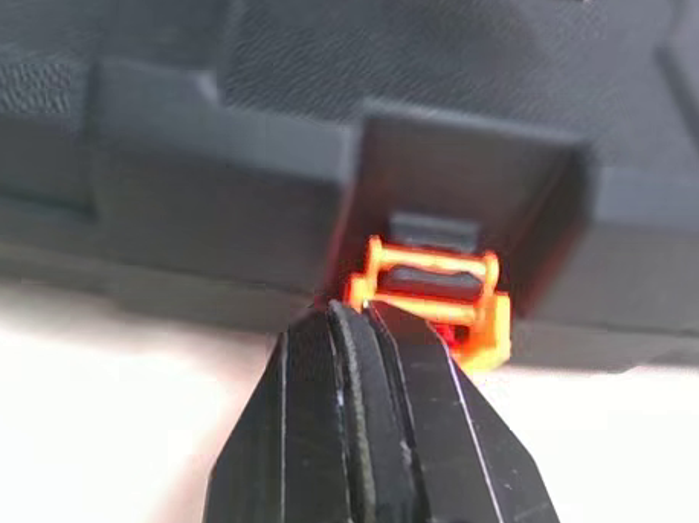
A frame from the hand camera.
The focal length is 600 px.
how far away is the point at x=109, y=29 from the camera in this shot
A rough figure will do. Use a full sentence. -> The point at x=109, y=29 is at a depth of 89 millimeters.
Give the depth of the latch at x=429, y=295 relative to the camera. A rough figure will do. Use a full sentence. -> The estimated depth of the latch at x=429, y=295 from the camera is 103 millimeters.
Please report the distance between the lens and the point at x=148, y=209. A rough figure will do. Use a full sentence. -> From the lens, the point at x=148, y=209 is about 94 millimeters away.
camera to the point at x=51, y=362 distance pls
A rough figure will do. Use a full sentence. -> Measured from the camera, the point at x=51, y=362 is 121 millimeters away.
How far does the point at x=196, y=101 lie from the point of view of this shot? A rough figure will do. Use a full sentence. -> Seen from the camera, the point at x=196, y=101 lies at a depth of 85 millimeters.
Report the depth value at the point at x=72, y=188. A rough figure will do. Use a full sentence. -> In camera coordinates, the point at x=72, y=188 has a depth of 94 millimeters.
